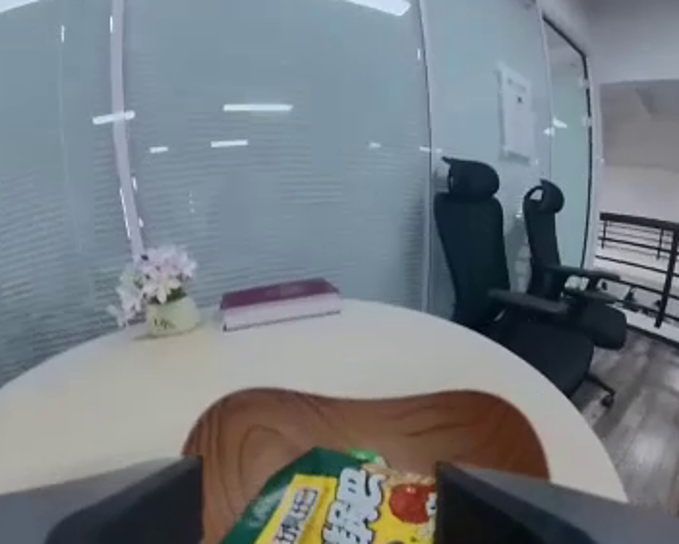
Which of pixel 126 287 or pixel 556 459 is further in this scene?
pixel 126 287

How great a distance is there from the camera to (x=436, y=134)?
1.182m

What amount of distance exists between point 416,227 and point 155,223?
0.969 metres

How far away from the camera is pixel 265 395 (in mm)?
222

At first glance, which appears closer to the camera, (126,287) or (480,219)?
(126,287)

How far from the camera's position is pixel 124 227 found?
2.401 ft

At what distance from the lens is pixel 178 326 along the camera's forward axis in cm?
59.8

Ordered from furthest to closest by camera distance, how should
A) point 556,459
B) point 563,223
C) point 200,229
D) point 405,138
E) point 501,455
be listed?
point 563,223 → point 405,138 → point 200,229 → point 556,459 → point 501,455

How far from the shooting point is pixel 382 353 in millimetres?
468

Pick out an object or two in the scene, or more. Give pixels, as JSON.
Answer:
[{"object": "packet", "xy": [351, 537]}]

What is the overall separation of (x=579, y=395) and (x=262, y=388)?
5.575 feet

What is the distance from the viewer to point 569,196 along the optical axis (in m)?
1.941

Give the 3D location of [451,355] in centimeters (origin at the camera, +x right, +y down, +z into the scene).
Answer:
(18.4, 13.1, 44.7)

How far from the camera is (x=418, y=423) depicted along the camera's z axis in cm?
22.6

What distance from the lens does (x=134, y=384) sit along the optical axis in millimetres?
393

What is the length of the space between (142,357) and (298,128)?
811mm

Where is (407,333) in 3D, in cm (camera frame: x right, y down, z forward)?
(13.0, 11.5, 54.0)

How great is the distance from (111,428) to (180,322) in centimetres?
33.7
